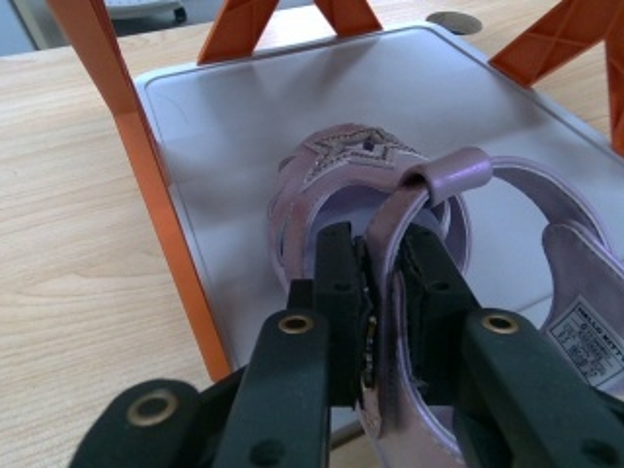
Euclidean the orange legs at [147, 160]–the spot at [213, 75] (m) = 0.185
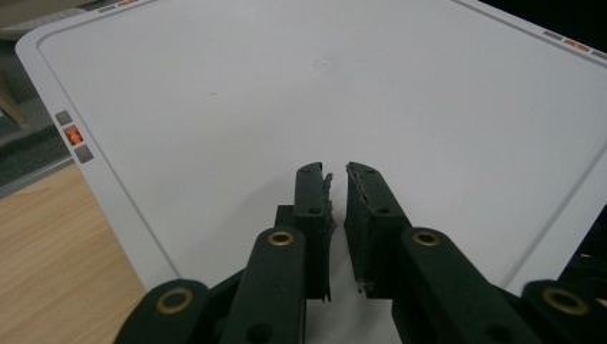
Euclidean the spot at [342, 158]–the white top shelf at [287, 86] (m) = 0.056
